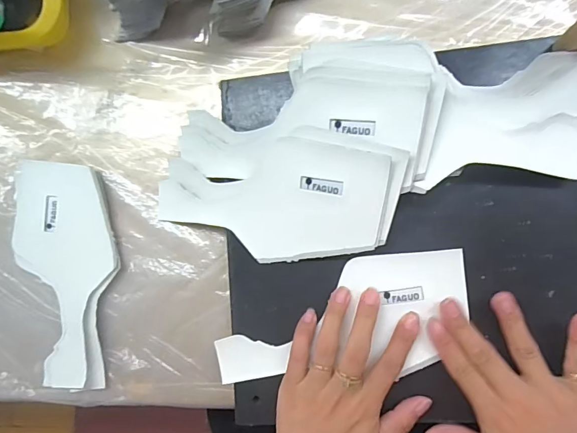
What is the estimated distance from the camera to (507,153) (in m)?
0.299

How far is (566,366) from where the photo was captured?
0.929 feet

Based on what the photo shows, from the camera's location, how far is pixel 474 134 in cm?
30.0

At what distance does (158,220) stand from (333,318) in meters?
0.190

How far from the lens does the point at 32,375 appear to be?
0.398 meters

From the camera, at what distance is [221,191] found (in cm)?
35.3

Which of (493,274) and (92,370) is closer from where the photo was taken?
(493,274)

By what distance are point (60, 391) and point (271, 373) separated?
0.700 feet

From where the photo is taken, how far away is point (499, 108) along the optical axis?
0.302m

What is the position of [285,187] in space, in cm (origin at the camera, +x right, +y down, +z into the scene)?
(-0.2, -2.3, 32.8)

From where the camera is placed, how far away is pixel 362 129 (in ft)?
0.989

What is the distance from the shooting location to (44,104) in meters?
0.416

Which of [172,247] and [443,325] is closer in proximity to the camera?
[443,325]

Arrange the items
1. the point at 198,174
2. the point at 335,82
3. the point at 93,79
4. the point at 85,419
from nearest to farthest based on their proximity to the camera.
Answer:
the point at 335,82 → the point at 198,174 → the point at 93,79 → the point at 85,419

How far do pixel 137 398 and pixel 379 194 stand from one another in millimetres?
294

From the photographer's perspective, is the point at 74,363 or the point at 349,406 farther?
the point at 74,363

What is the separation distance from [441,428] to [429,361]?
0.048 meters

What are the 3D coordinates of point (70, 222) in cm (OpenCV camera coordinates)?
(-21.1, 0.6, 39.7)

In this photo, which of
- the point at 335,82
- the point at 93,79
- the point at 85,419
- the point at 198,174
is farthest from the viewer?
the point at 85,419

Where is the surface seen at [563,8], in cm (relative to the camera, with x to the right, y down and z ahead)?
(22.7, -17.2, 32.5)

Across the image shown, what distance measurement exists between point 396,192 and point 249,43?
0.672ft

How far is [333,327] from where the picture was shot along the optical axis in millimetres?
316

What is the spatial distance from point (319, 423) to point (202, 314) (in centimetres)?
14.3
